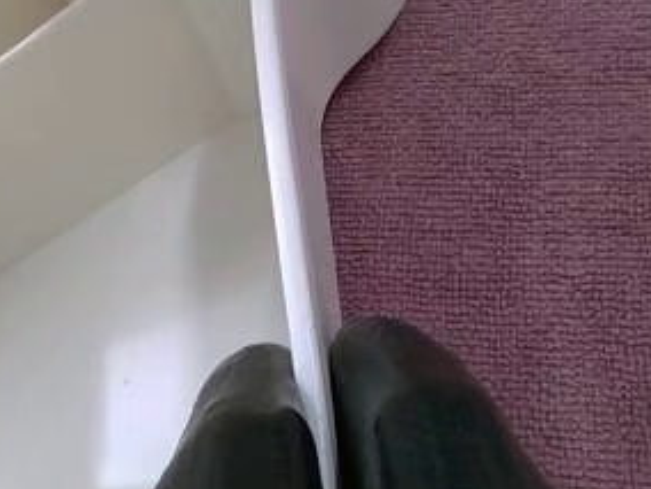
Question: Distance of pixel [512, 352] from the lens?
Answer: 119 mm

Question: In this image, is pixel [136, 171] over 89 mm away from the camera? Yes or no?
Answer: yes

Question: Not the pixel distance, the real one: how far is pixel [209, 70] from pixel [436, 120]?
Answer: 37 mm

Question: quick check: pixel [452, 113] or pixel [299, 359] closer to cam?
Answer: pixel [299, 359]

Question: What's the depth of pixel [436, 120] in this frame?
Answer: 138 mm

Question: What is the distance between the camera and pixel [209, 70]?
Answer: 146 mm

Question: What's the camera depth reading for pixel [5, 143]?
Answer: 141 mm

